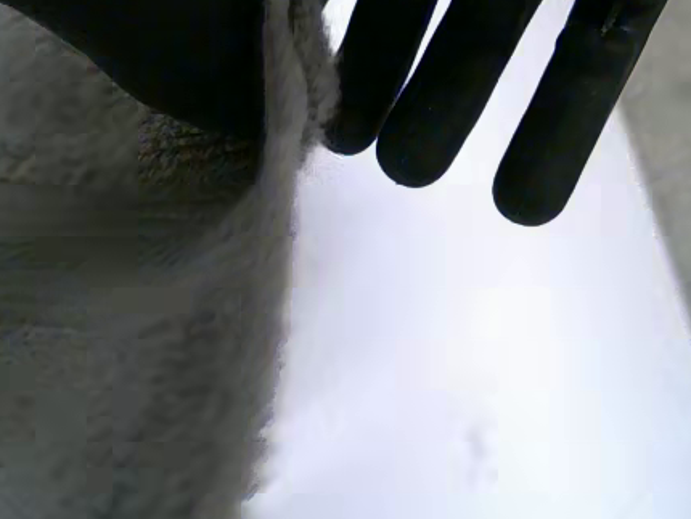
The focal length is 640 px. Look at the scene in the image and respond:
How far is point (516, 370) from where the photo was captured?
1.459 ft

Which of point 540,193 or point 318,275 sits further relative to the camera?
point 318,275

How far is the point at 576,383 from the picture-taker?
0.492 metres

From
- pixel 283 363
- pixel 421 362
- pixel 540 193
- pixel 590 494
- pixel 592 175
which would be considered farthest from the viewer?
pixel 592 175

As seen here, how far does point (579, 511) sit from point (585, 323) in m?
0.142

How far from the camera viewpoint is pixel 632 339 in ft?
1.869

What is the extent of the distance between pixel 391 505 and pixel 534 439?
141mm

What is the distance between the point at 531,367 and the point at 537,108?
366 millimetres

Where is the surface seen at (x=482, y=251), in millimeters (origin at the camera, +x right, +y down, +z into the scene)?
(97, -6, 449)

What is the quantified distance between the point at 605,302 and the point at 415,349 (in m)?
0.246

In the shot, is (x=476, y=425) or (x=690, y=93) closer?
(x=476, y=425)

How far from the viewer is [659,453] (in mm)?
562

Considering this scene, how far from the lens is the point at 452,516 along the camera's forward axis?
1.239ft

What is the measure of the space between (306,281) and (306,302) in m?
0.011

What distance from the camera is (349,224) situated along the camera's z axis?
36.8 centimetres

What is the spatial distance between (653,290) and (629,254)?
0.050m

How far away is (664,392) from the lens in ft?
1.942

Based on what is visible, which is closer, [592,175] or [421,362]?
[421,362]

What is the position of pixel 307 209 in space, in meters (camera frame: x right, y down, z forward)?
(-0.021, -0.028, 0.350)

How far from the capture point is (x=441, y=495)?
37.5 cm

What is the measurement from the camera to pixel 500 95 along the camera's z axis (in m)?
0.506

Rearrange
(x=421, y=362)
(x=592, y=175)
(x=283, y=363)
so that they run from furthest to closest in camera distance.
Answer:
(x=592, y=175) → (x=421, y=362) → (x=283, y=363)

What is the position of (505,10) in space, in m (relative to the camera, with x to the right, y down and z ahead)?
(0.033, -0.051, 0.127)
